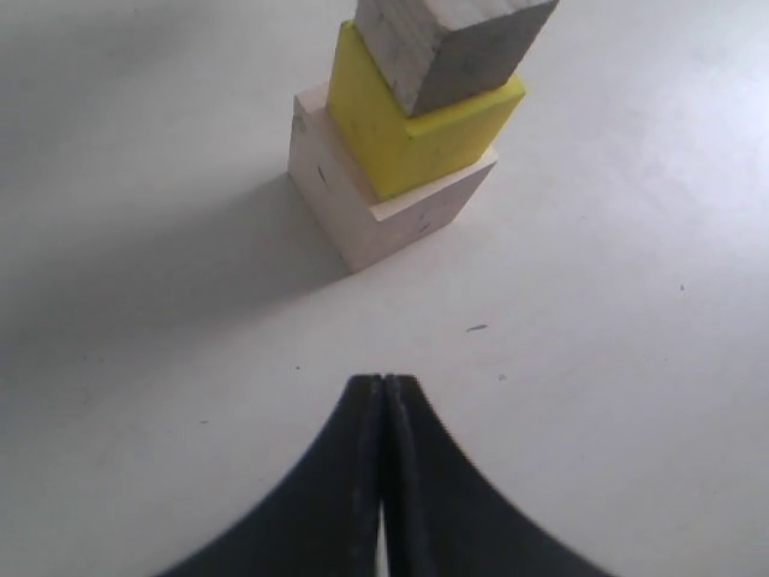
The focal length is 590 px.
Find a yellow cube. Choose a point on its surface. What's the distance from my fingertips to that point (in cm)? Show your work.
Where the fingertips would meet: at (390, 419), depth ≈ 12.0 cm
Yellow cube: at (401, 150), depth ≈ 24.6 cm
Ahead = object depth - fingertip depth = 24.6 - 12.0 = 12.6 cm
Right of the fingertips ≈ 0.6 cm
Down from the fingertips ≈ -7.8 cm
Distance = √(ahead² + right² + down²) = √(12.6² + 0.6² + (-7.8)²) = 14.8 cm
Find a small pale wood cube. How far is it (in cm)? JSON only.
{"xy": [367, 227], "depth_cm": 30.3}
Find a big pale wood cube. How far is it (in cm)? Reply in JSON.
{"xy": [439, 51], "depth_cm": 20.2}
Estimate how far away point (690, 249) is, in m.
0.41
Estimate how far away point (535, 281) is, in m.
0.38
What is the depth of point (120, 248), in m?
0.34
